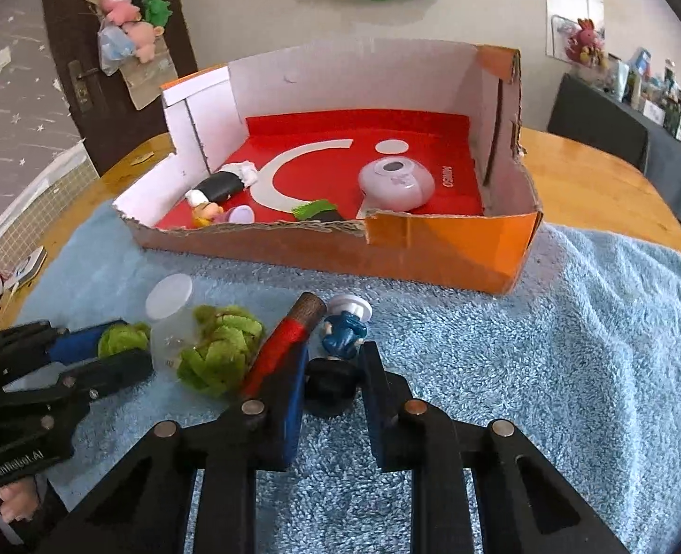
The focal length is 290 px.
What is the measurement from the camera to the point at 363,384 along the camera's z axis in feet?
0.328

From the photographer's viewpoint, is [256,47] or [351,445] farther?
[256,47]

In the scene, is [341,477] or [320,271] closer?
[341,477]

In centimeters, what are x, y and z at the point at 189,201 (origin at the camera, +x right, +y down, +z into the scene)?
(-11.5, -5.8, 19.6)

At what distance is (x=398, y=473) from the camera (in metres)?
0.089

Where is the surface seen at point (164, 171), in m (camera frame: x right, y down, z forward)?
(-0.157, -0.095, 0.213)

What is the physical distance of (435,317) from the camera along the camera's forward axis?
13.2 centimetres

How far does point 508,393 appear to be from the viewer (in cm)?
10.2

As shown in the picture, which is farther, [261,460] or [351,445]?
[351,445]

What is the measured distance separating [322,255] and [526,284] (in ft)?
0.364

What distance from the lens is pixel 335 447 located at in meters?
0.100

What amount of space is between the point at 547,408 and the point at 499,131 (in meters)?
0.173

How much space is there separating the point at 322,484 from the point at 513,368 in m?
0.094

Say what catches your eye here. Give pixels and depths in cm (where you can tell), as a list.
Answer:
- small blue figurine (341, 340): 11.5 cm
- glossy wooden table (592, 180)
- red-wrapped brown stick (287, 340): 12.1 cm
- shaggy light-blue towel (568, 354): 10.5 cm

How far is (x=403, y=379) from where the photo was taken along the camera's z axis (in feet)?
0.310

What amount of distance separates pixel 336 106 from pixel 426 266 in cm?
22.8

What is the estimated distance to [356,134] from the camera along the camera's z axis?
278 mm

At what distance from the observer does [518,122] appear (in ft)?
0.408
